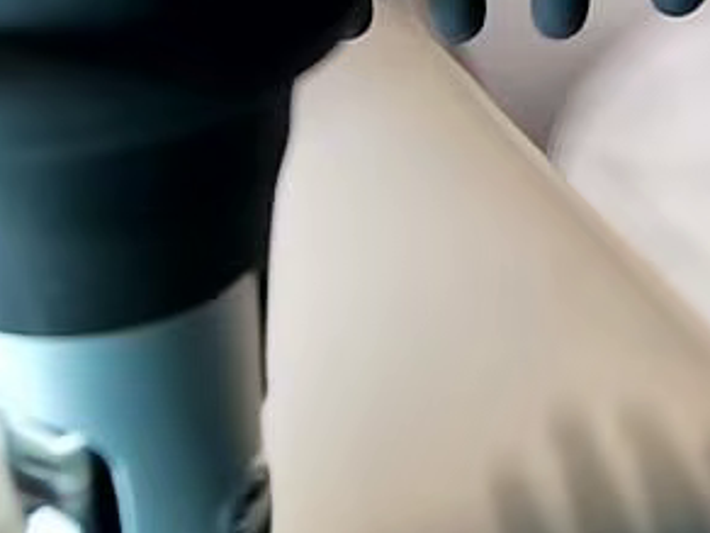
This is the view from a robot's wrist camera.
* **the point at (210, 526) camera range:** 3.3 inches
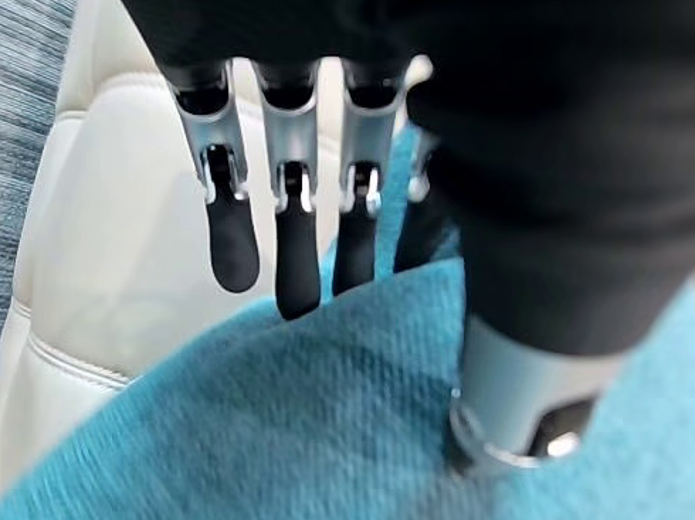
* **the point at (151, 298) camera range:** 10.8 inches
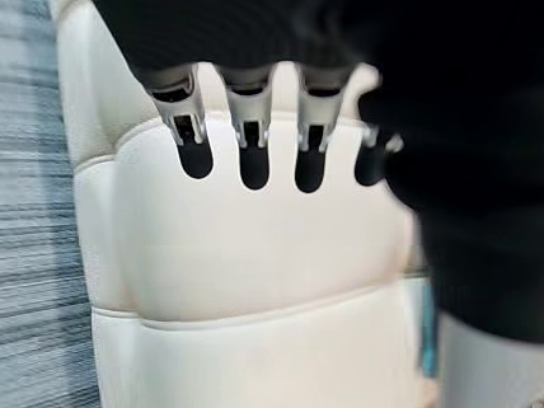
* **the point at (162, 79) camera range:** 4.5 inches
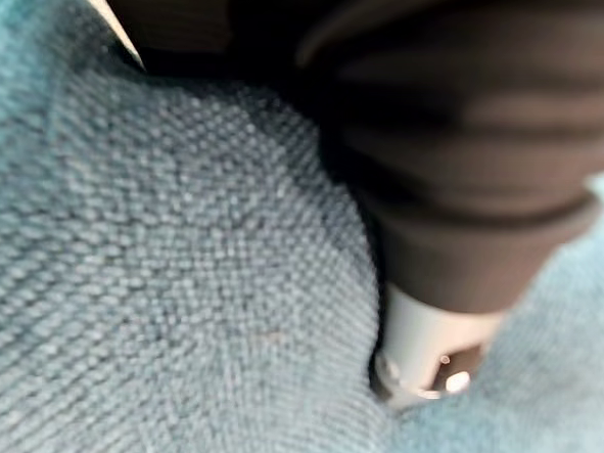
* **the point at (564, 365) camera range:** 3.4 inches
